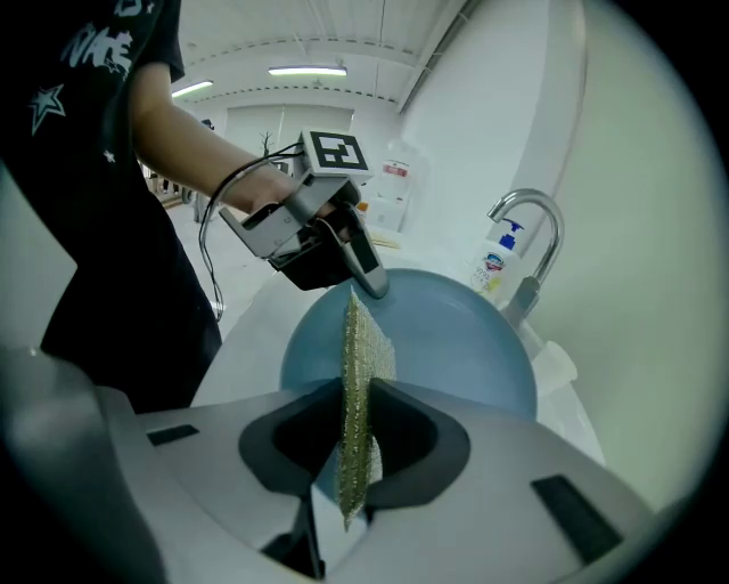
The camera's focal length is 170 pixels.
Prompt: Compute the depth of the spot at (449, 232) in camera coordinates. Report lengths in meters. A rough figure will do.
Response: 0.65 meters

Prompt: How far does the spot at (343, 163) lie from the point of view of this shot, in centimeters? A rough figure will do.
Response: 14 centimeters

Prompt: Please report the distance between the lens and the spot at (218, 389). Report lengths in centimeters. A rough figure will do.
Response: 12 centimeters

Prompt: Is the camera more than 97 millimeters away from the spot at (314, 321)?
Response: yes

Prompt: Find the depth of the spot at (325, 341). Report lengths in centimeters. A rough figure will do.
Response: 16 centimeters

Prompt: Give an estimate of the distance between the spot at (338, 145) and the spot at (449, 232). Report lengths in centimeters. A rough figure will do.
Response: 65 centimeters

